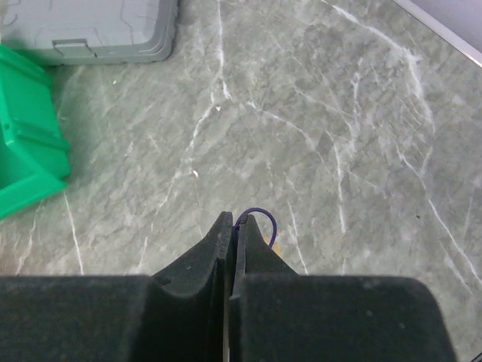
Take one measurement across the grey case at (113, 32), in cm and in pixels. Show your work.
Physical size ~ 19.8 cm
Opposite edges: (1, 32), (174, 32)
Size in the image = 174 - 1 = 173 px
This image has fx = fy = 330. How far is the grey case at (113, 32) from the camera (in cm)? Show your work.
Distance = focal length * physical size / size in the image = 330 * 19.8 / 173 = 37.8 cm
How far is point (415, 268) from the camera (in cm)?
27.8
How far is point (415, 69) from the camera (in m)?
0.30
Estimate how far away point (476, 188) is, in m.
0.28
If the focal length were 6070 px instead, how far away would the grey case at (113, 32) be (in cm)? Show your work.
Distance = focal length * physical size / size in the image = 6070 * 19.8 / 173 = 694.7 cm
